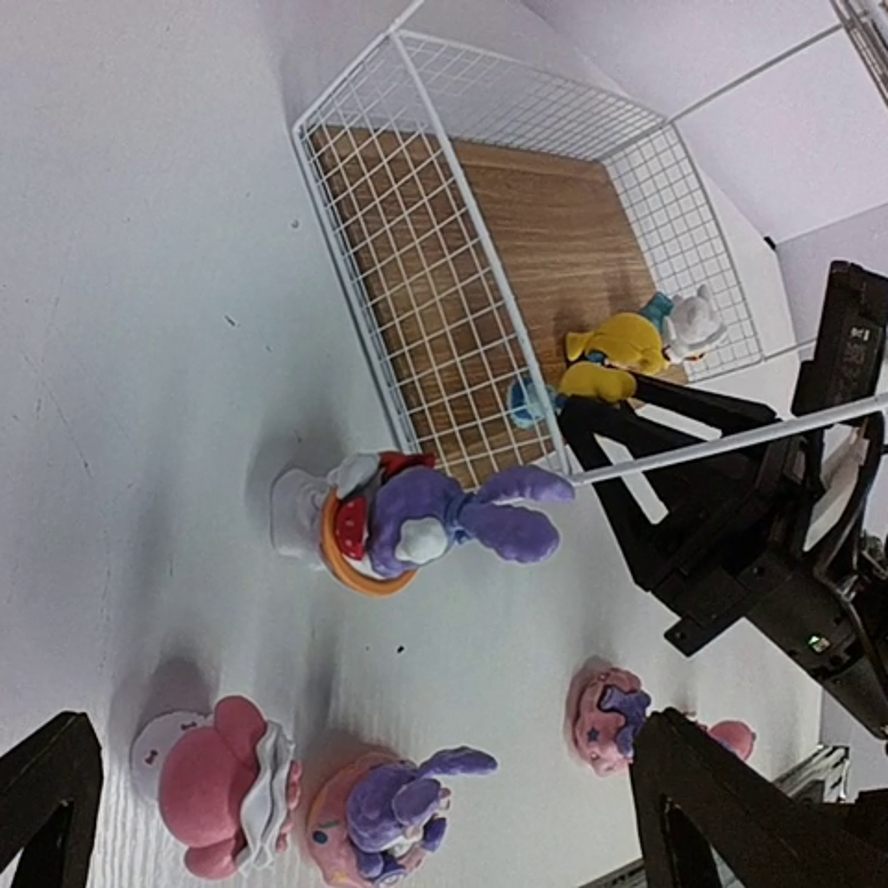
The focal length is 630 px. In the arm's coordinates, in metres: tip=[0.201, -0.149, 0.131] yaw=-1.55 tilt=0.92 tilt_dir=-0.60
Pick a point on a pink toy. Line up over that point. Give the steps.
Pink toy: at (221, 772)
Going straight down, the gripper lands at: (129, 667)
Error right in the image ≈ 0.011 m
Error up in the image ≈ -0.024 m
Image right, in the arm's axes = (cos(yaw), sin(yaw)) = (cos(-1.55), sin(-1.55)) = (0.021, -1.000)
Image up, in the arm's axes = (-sin(yaw), cos(yaw)) = (1.000, 0.021)
Move = error right × image right + error up × image up = 0.011 × (0.021, -1.000) + (-0.024) × (1.000, 0.021) = (-0.024, -0.012) m
Goal = tip + move = (0.201, -0.149) + (-0.024, -0.012) = (0.177, -0.161) m
Distance to move = √((-0.024)² + (-0.012)²) = 0.027 m
Lined up before the move (within 0.02 m)? 0.027 ≥ 0.02, so no
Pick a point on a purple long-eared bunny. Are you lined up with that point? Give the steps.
Purple long-eared bunny: at (420, 494)
Going straight down, the gripper lands at: (129, 667)
Error right in the image ≈ 0.066 m
Error up in the image ≈ 0.060 m
Image right, in the arm's axes = (cos(yaw), sin(yaw)) = (cos(-1.55), sin(-1.55)) = (0.021, -1.000)
Image up, in the arm's axes = (-sin(yaw), cos(yaw)) = (1.000, 0.021)
Move = error right × image right + error up × image up = 0.066 × (0.021, -1.000) + 0.060 × (1.000, 0.021) = (0.061, -0.065) m
Goal = tip + move = (0.201, -0.149) + (0.061, -0.065) = (0.262, -0.214) m
Distance to move = √(0.061² + (-0.065)²) = 0.089 m
Lined up (within 0.02 m)? 0.089 ≥ 0.02, so no
